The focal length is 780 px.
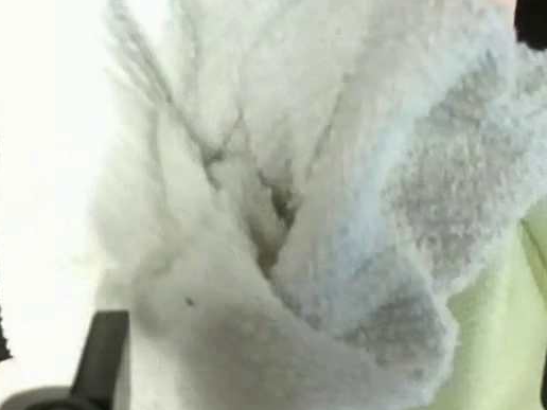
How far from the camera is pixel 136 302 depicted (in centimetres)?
16.7

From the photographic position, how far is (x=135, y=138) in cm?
17.2

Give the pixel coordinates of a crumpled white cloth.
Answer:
(191, 99)

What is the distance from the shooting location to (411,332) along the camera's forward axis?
0.528 ft

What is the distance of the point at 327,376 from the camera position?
156 millimetres

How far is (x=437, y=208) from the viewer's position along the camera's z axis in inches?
6.44

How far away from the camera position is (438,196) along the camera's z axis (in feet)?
0.537

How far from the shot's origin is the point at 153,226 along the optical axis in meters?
0.170
